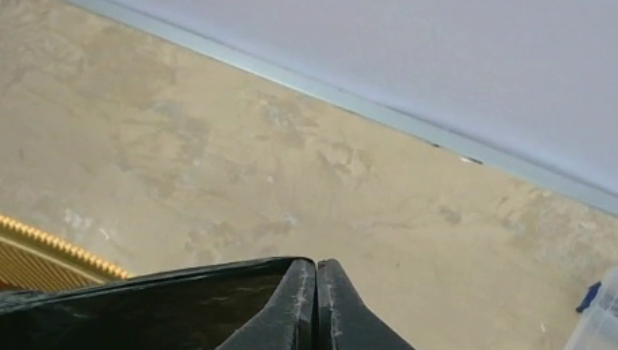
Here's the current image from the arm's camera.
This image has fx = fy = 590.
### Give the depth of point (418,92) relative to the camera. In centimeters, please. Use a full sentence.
Point (418,92) sits 62.8 centimeters from the camera.

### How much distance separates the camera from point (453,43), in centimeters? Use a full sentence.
Point (453,43) sits 55.5 centimeters from the camera.

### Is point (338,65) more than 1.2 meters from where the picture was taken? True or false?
False.

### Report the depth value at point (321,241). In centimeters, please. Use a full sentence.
Point (321,241) has a depth from the camera of 56.6 centimeters.

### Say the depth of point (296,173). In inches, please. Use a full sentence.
Point (296,173) lies at roughly 23.6 inches from the camera.

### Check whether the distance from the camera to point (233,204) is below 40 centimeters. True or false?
False.

